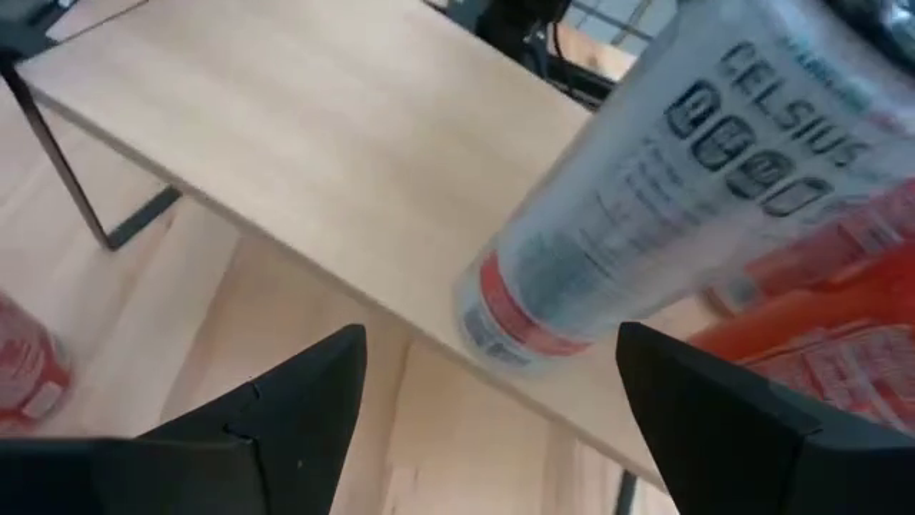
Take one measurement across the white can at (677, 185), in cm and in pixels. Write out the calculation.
True size: about 5.6 cm
Edges: (622, 81), (722, 269)
Apparent size = sqrt((722 - 622)^2 + (269 - 81)^2) = 213 px
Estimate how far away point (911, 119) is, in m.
0.082
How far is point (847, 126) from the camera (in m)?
0.085
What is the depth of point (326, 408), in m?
0.081
